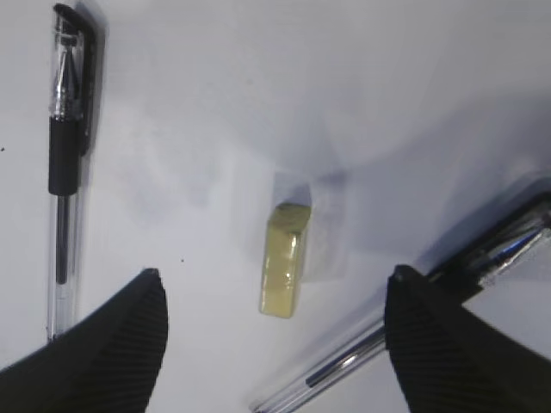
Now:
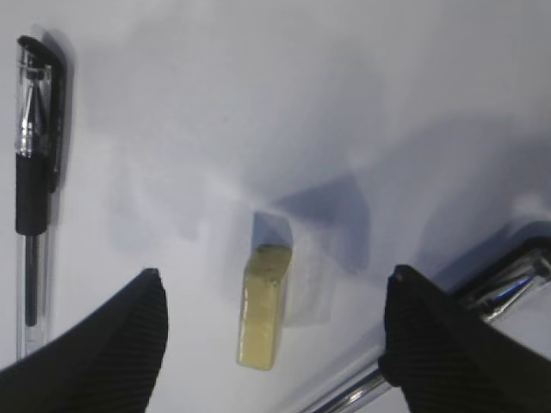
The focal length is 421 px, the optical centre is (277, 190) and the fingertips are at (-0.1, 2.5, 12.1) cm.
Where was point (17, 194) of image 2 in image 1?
[50, 155]
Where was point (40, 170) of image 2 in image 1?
[72, 133]
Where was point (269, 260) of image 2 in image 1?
[290, 215]
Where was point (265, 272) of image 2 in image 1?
[286, 225]
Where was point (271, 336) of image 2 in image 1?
[292, 286]
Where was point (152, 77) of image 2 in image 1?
[179, 44]
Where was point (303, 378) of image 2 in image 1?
[319, 331]
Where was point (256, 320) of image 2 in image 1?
[277, 271]
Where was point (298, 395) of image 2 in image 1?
[315, 347]
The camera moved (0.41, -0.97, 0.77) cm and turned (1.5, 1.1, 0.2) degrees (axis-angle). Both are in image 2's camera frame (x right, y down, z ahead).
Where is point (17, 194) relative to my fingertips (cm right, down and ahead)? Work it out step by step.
In image 1: (50, 155)
Lens distortion: small
Without the rotation = (50, 155) rotated by (-1.5, -1.1, -0.2) degrees = (40, 167)
Shift in y = 167 - 194 = -27 px
Pixels from centre = 167 - 190 = -23 px
Depth = (focal length * move down - pixels from centre * move ahead) / shift = (421 * (-0.97) - (-23) * 0.77) / (-27) = (-408.37 - (-17.71)) / (-27) = -390.66 / (-27) = 14.5 cm
Right of the camera = (x - centre x) * depth / focal length = (17 - 277) * 14.5 / 421 = -9.0 cm
Down from the camera = (y - centre y) * depth / focal length = (194 - 190) * 14.5 / 421 = 0.1 cm
From the fingertips = (right, down, depth) - fingertips = (-9.0, 0.1, 14.5) - (-0.1, 2.5, 12.1) = (-8.9, -2.4, 2.4) cm
Would closing now pinch that exact spot? no
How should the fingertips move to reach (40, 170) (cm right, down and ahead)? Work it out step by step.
In image 1: (72, 133)
Lens distortion: small
Without the rotation = (72, 133) rotated by (-1.5, -1.1, -0.2) degrees = (62, 144)
Shift in y = 144 - 170 = -26 px
Pixels from centre = 144 - 190 = -46 px
Depth = (focal length * move down - pixels from centre * move ahead) / shift = (421 * (-0.97) - (-46) * 0.77) / (-26) = (-408.37 - (-35.42)) / (-26) = -372.95 / (-26) = 14.3 cm
Right of the camera = (x - centre x) * depth / focal length = (40 - 277) * 14.3 / 421 = -8.1 cm
Down from the camera = (y - centre y) * depth / focal length = (170 - 190) * 14.3 / 421 = -0.7 cm
From the fingertips = (right, down, depth) - fingertips = (-8.1, -0.7, 14.3) - (-0.1, 2.5, 12.1) = (-8.0, -3.2, 2.2) cm
Would closing now pinch that exact spot? no
